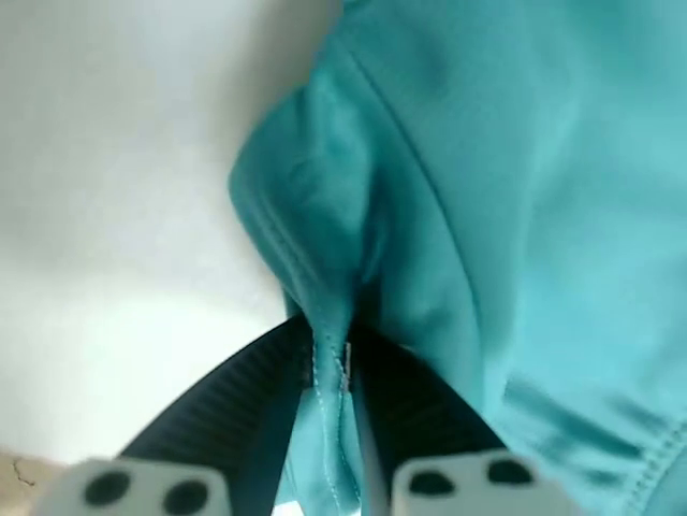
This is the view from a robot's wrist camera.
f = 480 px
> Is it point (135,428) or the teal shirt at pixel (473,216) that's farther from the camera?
point (135,428)
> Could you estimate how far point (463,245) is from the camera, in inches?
4.3
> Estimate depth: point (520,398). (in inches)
5.0
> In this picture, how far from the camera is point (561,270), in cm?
11.1
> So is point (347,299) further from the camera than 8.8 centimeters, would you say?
Yes.
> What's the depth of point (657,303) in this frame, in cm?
11.5
